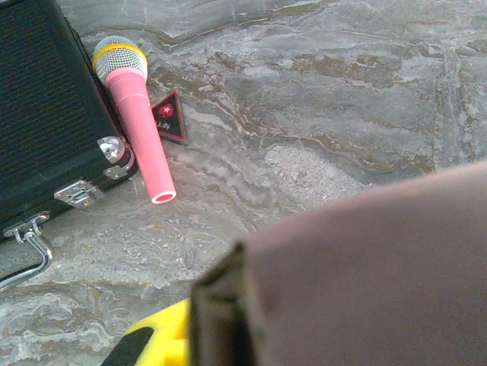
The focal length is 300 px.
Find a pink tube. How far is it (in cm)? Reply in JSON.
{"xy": [125, 81], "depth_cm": 27.8}
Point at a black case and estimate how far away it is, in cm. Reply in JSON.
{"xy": [65, 150], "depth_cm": 22.9}
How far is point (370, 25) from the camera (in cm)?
35.0
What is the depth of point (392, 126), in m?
0.31
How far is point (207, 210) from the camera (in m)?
0.28
